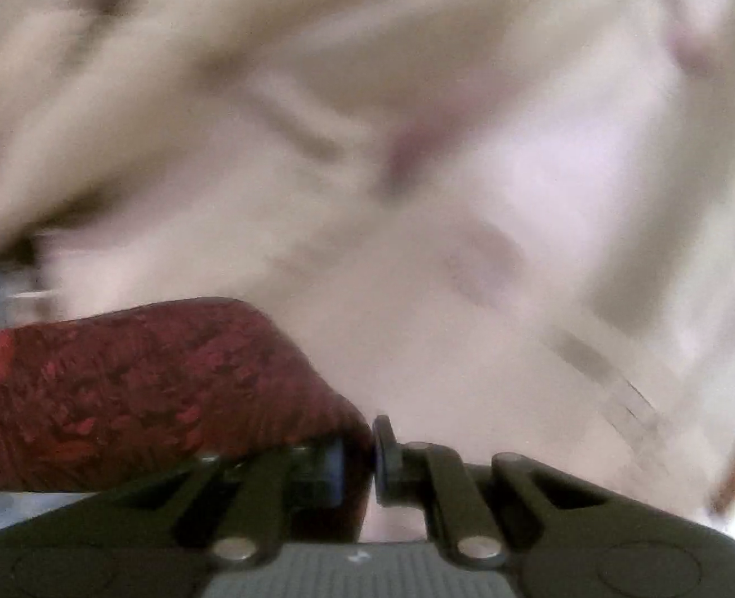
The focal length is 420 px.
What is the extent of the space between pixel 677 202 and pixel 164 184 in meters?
0.568

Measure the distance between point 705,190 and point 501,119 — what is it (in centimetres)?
24.5

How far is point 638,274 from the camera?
1.163 feet

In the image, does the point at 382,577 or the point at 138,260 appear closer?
the point at 382,577

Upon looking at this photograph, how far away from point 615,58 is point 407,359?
427 mm

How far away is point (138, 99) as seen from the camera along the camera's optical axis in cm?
31.8

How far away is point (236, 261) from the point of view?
298 mm

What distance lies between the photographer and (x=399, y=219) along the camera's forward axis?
39.6cm

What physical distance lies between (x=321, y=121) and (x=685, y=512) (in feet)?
2.144

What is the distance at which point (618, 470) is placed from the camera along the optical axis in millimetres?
400

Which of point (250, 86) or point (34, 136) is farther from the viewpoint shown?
point (250, 86)

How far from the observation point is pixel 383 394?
419mm

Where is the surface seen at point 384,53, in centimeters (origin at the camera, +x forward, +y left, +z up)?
(36.5, -1.7, 24.5)

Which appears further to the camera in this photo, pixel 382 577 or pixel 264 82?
pixel 264 82

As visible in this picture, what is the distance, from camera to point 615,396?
317 mm

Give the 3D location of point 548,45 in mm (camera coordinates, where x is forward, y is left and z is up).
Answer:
(278, -150, 214)

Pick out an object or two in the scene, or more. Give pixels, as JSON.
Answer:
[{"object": "dark red patterned garment", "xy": [139, 395]}]

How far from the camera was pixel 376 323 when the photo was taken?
425 mm
